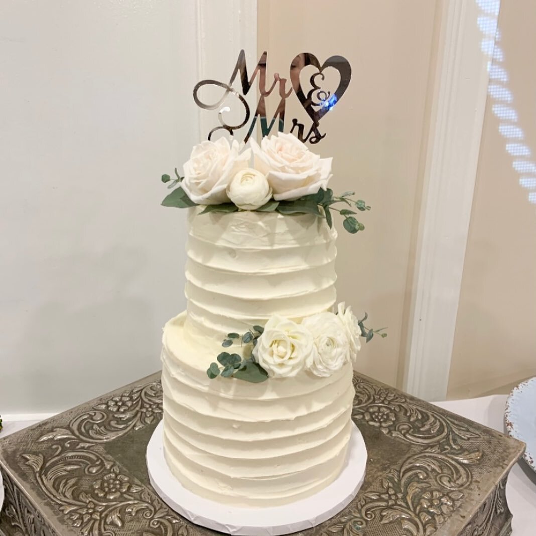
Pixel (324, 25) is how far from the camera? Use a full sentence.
Pixel (324, 25) appears at a camera distance of 44.3 inches.

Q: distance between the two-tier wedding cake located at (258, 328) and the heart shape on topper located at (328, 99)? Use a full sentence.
A string stretched from the two-tier wedding cake located at (258, 328) to the heart shape on topper located at (328, 99) would measure 10.7 inches.

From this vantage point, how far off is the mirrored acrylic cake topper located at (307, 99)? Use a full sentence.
The mirrored acrylic cake topper located at (307, 99) lies at roughly 34.3 inches from the camera.

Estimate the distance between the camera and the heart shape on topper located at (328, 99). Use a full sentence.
Along the camera's viewing axis, the heart shape on topper located at (328, 99) is 34.8 inches out.

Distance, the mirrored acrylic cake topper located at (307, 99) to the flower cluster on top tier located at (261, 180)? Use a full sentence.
The 3D distance between the mirrored acrylic cake topper located at (307, 99) and the flower cluster on top tier located at (261, 180) comes to 5.4 inches.

